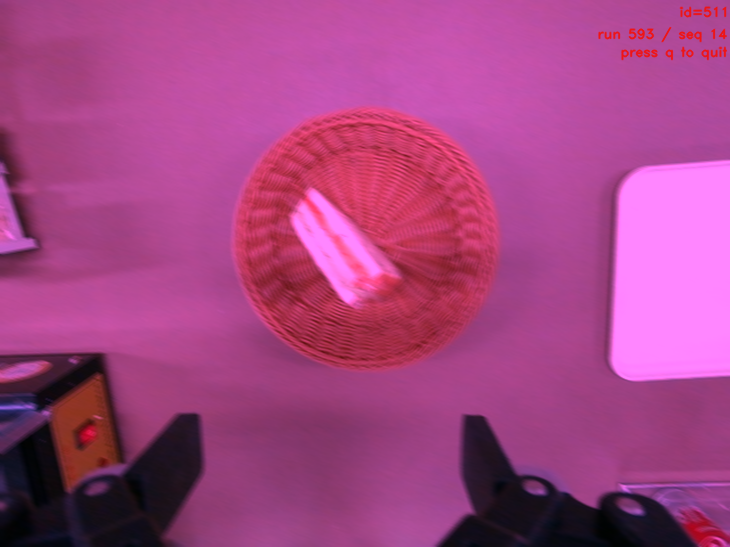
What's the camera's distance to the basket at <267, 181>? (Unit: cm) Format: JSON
{"answer_cm": 48.6}
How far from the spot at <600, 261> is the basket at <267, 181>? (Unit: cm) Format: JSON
{"answer_cm": 40.6}
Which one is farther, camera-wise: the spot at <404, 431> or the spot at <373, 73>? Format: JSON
{"answer": "spot at <404, 431>"}
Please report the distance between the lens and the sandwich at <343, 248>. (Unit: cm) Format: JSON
{"answer_cm": 44.6}
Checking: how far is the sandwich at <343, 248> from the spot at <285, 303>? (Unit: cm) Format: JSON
{"answer_cm": 13.3}
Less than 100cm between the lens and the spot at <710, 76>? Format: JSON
{"answer": true}
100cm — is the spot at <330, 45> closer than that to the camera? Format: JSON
{"answer": true}
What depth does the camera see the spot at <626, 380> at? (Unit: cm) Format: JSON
{"answer_cm": 56.4}
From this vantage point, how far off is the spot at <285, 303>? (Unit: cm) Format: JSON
{"answer_cm": 53.7}
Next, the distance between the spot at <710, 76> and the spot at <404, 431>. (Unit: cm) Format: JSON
{"answer_cm": 55.1}
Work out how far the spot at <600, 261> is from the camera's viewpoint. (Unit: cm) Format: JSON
{"answer_cm": 53.6}
